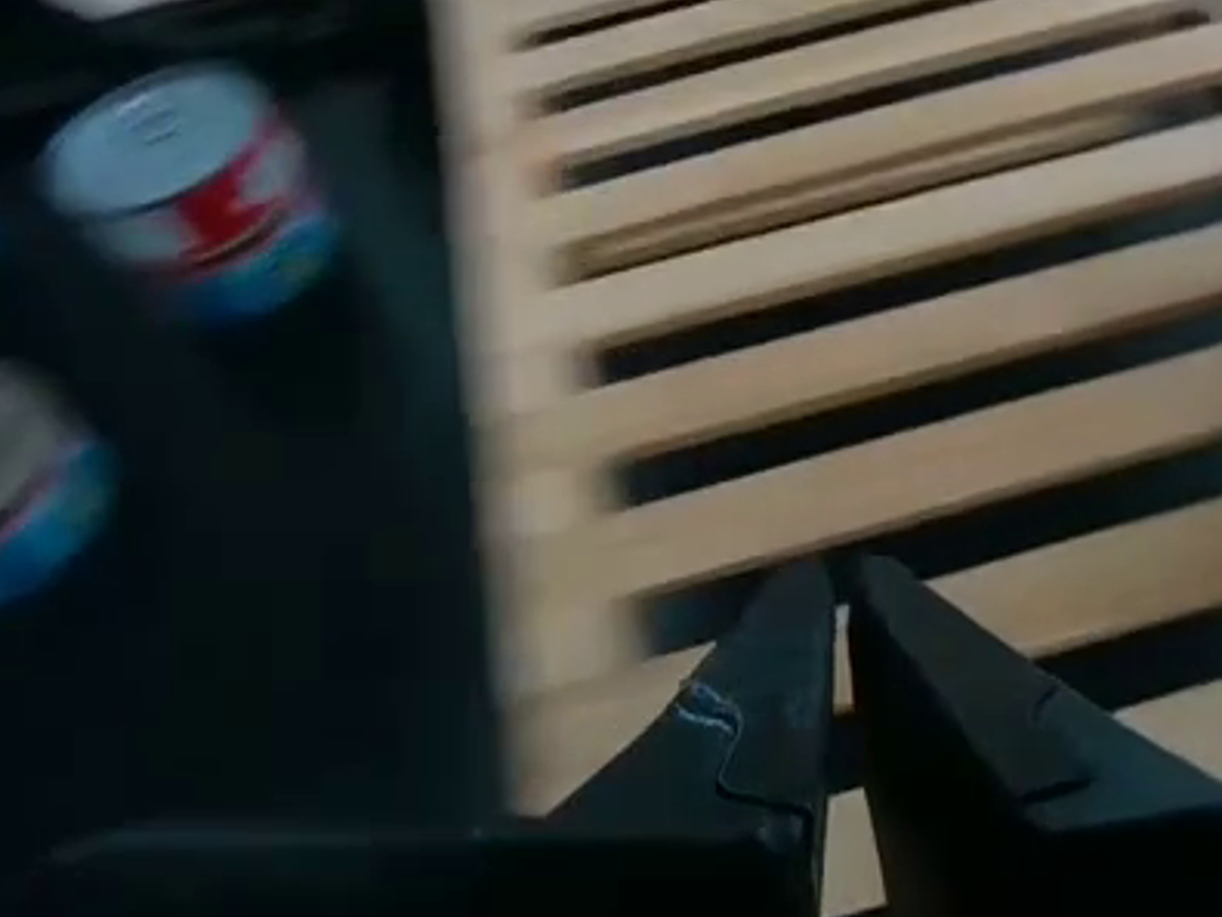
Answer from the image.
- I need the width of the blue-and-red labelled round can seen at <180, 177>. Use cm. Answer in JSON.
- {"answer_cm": 10.7}
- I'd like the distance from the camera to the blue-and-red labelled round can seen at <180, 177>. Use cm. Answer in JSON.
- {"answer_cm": 38.5}
